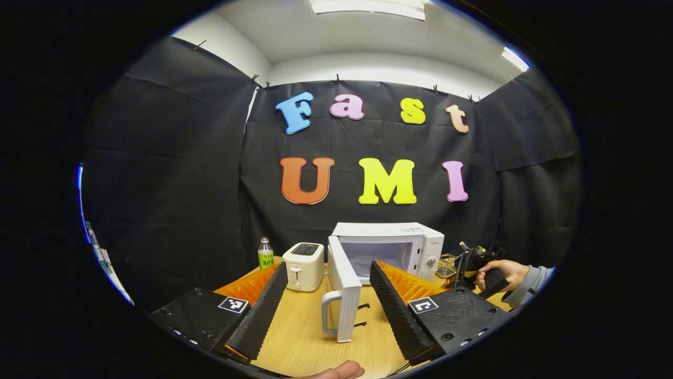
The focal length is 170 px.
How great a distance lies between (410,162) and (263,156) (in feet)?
2.963

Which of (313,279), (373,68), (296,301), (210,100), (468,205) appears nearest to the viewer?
(296,301)

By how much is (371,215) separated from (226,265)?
0.901 m

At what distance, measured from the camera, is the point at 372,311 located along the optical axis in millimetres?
384

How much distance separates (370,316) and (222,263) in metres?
0.806

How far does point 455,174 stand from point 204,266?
160.3 cm

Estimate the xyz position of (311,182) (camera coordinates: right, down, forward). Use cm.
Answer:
(-13.1, -5.8, 92.7)

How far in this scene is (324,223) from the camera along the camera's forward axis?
893mm

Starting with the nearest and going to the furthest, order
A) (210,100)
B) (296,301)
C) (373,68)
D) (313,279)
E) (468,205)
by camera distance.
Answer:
(296,301) → (313,279) → (210,100) → (468,205) → (373,68)

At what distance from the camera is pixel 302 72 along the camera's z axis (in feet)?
3.381

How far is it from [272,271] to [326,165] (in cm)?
85.6

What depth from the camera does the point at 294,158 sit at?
0.941 meters

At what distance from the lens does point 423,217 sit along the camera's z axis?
895mm

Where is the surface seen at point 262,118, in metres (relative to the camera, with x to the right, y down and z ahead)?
(-0.494, -0.567, 0.970)

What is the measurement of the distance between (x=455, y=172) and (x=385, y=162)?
0.502 metres

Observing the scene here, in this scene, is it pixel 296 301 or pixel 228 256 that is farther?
pixel 228 256

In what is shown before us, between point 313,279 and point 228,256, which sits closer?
point 313,279

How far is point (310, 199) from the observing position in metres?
0.915

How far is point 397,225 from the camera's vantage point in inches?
28.26

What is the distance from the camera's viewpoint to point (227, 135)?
78.4 centimetres

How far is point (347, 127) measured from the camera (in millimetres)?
968

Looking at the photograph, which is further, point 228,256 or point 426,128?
point 426,128

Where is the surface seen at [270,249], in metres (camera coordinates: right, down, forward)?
(-0.233, 0.235, 0.544)
